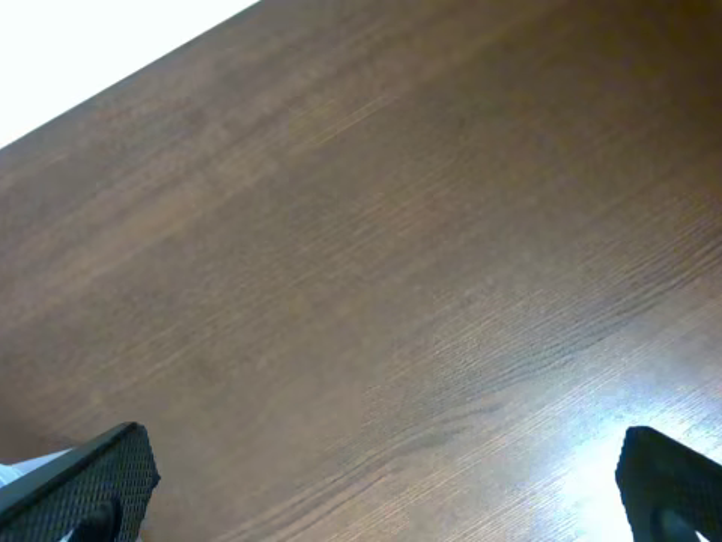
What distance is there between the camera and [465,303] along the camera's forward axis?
1.362 ft

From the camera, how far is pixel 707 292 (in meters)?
0.41

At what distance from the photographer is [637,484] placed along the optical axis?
0.09 m

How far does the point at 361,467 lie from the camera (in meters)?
0.40

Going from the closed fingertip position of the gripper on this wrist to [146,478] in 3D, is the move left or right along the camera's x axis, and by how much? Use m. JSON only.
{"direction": "left", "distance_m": 0.045}

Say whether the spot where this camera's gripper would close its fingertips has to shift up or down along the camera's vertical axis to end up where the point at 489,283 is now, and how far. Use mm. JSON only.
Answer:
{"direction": "up", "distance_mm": 24}

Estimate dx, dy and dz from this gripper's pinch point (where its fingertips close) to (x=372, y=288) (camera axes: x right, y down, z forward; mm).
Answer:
(6, -20, 325)

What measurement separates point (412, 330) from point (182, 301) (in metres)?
0.20

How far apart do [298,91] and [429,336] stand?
248 millimetres

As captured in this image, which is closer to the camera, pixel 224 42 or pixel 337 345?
pixel 337 345

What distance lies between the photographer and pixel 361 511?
0.40 m

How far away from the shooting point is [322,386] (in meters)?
0.41

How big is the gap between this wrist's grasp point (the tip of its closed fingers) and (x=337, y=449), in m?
0.33

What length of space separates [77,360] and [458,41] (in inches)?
17.22

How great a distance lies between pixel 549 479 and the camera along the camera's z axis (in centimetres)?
39.6

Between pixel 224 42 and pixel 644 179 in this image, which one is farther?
pixel 224 42

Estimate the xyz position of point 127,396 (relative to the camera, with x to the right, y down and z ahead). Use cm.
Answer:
(-19.7, 10.6, 41.8)

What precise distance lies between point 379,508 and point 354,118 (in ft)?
1.10

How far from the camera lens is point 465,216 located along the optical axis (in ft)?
1.39

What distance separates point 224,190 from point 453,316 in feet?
0.75

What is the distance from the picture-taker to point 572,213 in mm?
420

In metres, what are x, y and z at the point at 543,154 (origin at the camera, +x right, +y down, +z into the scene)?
(0.163, -0.104, 0.427)

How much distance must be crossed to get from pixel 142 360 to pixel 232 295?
93 mm

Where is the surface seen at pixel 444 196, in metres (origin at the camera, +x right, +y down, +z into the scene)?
(0.074, -0.065, 0.426)
